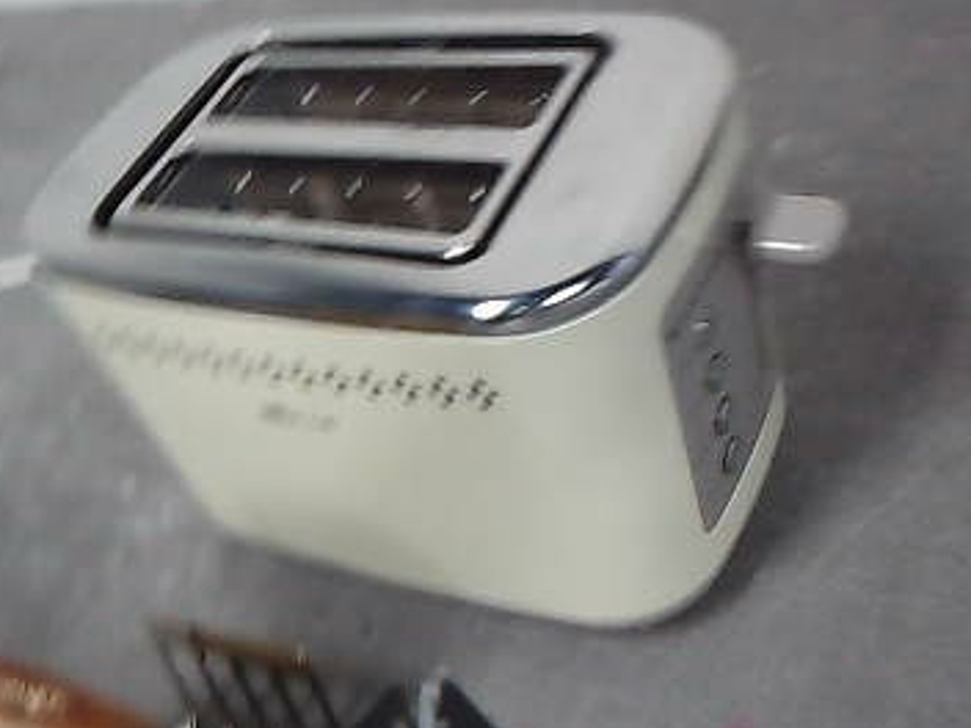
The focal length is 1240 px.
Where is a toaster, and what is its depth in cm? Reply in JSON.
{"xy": [409, 274], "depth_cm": 36.7}
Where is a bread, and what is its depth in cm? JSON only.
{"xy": [42, 726], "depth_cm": 34.7}
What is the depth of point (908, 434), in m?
0.504
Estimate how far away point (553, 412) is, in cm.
37.8
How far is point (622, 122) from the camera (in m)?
0.386
